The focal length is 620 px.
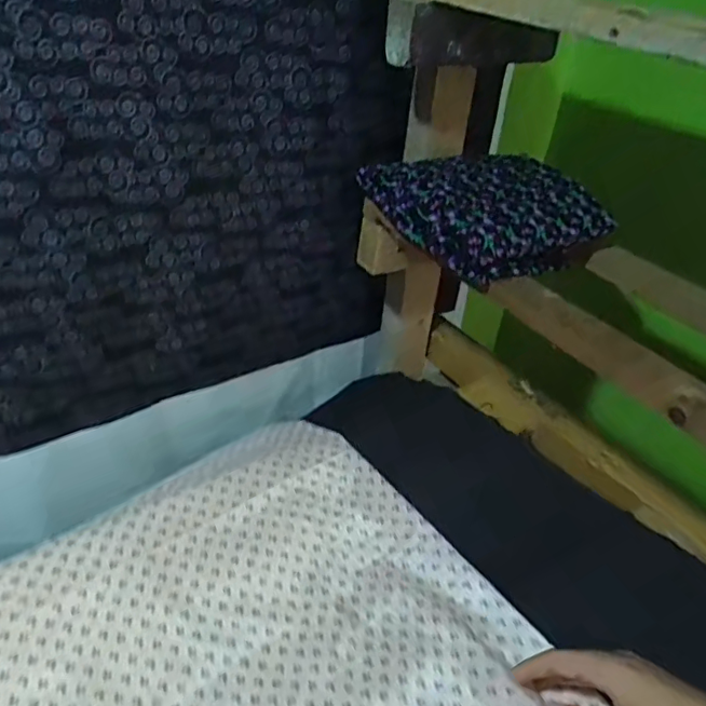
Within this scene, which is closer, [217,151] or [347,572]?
[347,572]

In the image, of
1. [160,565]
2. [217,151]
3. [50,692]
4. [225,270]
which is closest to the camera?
[50,692]

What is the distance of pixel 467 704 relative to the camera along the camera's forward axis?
0.457 m

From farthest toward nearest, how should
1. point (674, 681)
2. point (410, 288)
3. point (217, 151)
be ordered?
1. point (410, 288)
2. point (217, 151)
3. point (674, 681)

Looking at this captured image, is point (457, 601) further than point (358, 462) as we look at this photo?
No

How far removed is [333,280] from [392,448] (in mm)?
228

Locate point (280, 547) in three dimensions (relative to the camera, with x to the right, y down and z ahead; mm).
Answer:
(-65, 175, 555)

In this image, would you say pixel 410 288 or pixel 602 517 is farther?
pixel 410 288

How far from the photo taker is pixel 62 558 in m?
0.514

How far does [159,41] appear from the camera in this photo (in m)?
0.538

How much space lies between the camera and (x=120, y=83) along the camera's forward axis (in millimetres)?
532

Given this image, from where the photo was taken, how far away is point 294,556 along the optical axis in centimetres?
55.4

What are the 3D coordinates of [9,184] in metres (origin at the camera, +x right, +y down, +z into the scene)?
(-0.290, -0.143, 0.522)

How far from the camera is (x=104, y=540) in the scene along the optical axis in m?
0.531

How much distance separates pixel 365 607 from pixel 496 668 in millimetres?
116

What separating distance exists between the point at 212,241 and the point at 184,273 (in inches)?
1.84

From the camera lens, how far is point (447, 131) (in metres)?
0.680

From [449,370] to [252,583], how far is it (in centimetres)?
42.0

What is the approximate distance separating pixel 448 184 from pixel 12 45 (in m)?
0.383

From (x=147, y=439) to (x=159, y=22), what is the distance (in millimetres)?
482

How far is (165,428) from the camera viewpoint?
0.791m

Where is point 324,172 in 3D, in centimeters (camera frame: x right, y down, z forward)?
(-3.3, -20.7, 70.7)

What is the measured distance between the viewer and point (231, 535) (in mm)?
558
